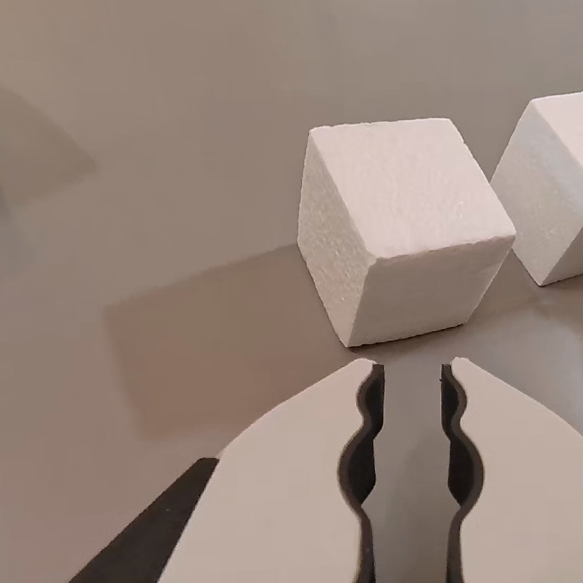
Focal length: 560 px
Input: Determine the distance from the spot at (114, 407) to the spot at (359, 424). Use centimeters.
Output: About 9.7 cm.
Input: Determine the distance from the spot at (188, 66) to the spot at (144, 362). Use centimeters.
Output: About 13.9 cm.
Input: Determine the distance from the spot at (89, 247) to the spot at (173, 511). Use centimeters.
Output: About 13.7 cm.
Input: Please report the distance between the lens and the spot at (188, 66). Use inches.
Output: About 10.5 in.
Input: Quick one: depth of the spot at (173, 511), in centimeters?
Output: About 8.5 cm.
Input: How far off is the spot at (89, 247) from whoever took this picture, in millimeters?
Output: About 207 mm.
